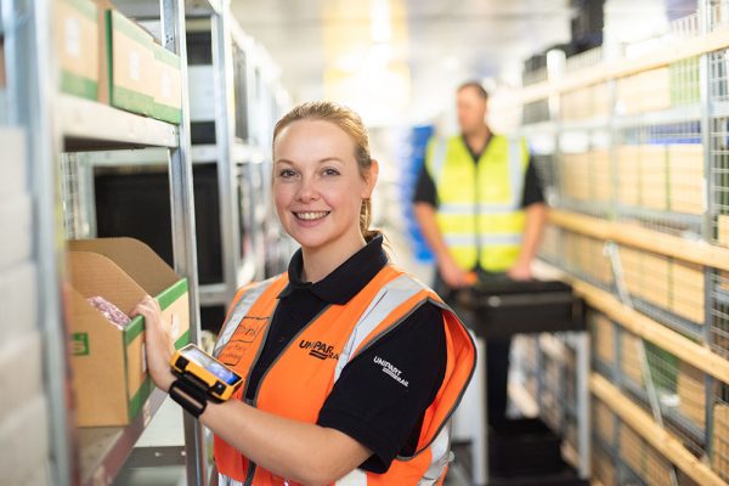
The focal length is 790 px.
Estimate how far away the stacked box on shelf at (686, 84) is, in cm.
299.2
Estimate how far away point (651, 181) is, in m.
3.422
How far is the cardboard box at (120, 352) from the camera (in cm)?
139.6
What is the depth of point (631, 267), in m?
3.768
